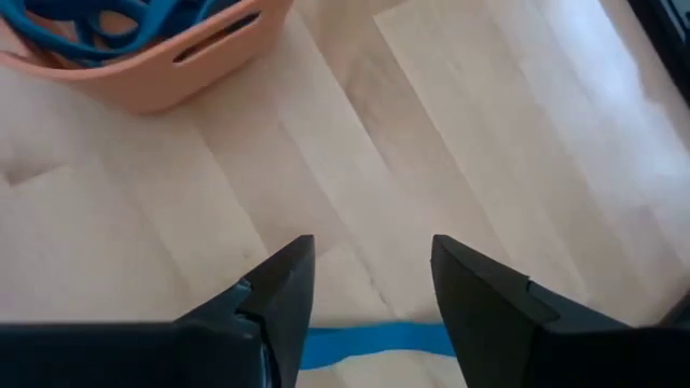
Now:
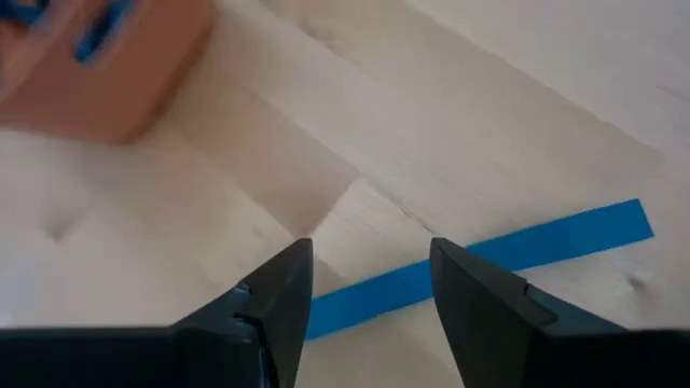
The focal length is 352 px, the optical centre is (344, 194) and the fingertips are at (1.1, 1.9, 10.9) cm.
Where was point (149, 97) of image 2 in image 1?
[194, 92]
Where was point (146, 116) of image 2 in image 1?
[177, 103]
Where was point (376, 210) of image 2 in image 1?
[350, 269]
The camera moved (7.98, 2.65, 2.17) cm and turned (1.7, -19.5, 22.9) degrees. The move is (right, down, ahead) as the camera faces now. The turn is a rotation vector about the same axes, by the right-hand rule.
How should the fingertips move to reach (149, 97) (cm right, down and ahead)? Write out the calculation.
Match in image 1: (194, 92)
Lens distortion: small
With the camera's turn undone = (194, 92) rotated by (-1.7, 19.5, -22.9) degrees = (297, 149)
Shift in x = 297 - 149 = 148 px
Pixels from centre = 297 - 344 = -47 px
Depth = (focal length * move right - pixels from centre * move ahead) / shift = (352 * 7.98 - (-47) * 2.17) / 148 = (2808.96 - (-101.99)) / 148 = 2910.95 / 148 = 19.7 cm
Right of the camera = (x - centre x) * depth / focal length = (149 - 344) * 19.7 / 352 = -10.9 cm
Down from the camera = (y - centre y) * depth / focal length = (97 - 194) * 19.7 / 352 = -5.4 cm
From the fingertips = (right, down, depth) - fingertips = (-10.9, -5.4, 19.7) - (1.1, 1.9, 10.9) = (-12.0, -7.3, 8.8) cm
Between the fingers? no
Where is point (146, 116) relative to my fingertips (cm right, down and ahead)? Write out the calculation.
Match in image 1: (177, 103)
Lens distortion: small
With the camera's turn undone = (177, 103) rotated by (-1.7, 19.5, -22.9) degrees = (288, 165)
Shift in x = 288 - 146 = 142 px
Pixels from centre = 288 - 344 = -56 px
Depth = (focal length * move right - pixels from centre * move ahead) / shift = (352 * 7.98 - (-56) * 2.17) / 142 = (2808.96 - (-121.52)) / 142 = 2930.48 / 142 = 20.6 cm
Right of the camera = (x - centre x) * depth / focal length = (146 - 344) * 20.6 / 352 = -11.6 cm
Down from the camera = (y - centre y) * depth / focal length = (116 - 194) * 20.6 / 352 = -4.6 cm
From the fingertips = (right, down, depth) - fingertips = (-11.6, -4.6, 20.6) - (1.1, 1.9, 10.9) = (-12.7, -6.5, 9.7) cm
Between the fingers? no
